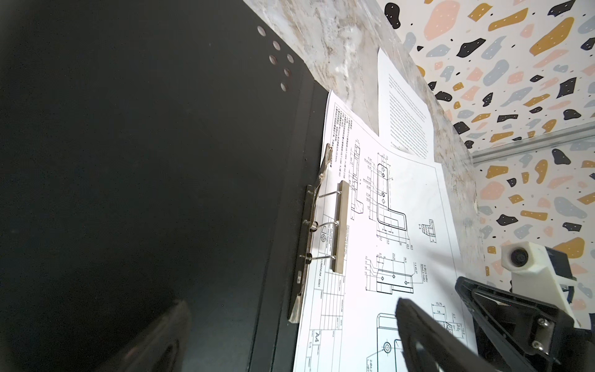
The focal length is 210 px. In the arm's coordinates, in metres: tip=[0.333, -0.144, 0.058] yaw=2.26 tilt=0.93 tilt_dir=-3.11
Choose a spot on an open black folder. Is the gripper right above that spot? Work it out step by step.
Open black folder: at (161, 161)
Going straight down, the gripper lands at: (247, 299)
Offset right in the image ≈ -0.052 m
Offset up in the image ≈ 0.069 m
Image right, in the arm's axes = (cos(yaw), sin(yaw)) = (cos(2.26), sin(2.26)) = (-0.636, 0.772)
Image up, in the arm's axes = (-sin(yaw), cos(yaw)) = (-0.772, -0.636)
Move = offset right × image right + offset up × image up = -0.052 × (-0.636, 0.772) + 0.069 × (-0.772, -0.636) = (-0.020, -0.084) m
New position = tip + move = (0.333, -0.144) + (-0.020, -0.084) = (0.313, -0.228) m
Length of the move = √((-0.020)² + (-0.084)²) = 0.086 m
Lined up (within 0.02 m)? 0.086 ≥ 0.02, so no
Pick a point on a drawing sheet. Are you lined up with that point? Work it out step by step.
Drawing sheet: at (402, 225)
Going straight down, the gripper lands at: (247, 299)
Offset right in the image ≈ 0.226 m
Offset up in the image ≈ 0.053 m
Image right, in the arm's axes = (cos(yaw), sin(yaw)) = (cos(2.26), sin(2.26)) = (-0.636, 0.772)
Image up, in the arm's axes = (-sin(yaw), cos(yaw)) = (-0.772, -0.636)
Move = offset right × image right + offset up × image up = 0.226 × (-0.636, 0.772) + 0.053 × (-0.772, -0.636) = (-0.185, 0.141) m
New position = tip + move = (0.333, -0.144) + (-0.185, 0.141) = (0.148, -0.003) m
Length of the move = √((-0.185)² + 0.141²) = 0.233 m
Lined up (within 0.02 m)? 0.233 ≥ 0.02, so no
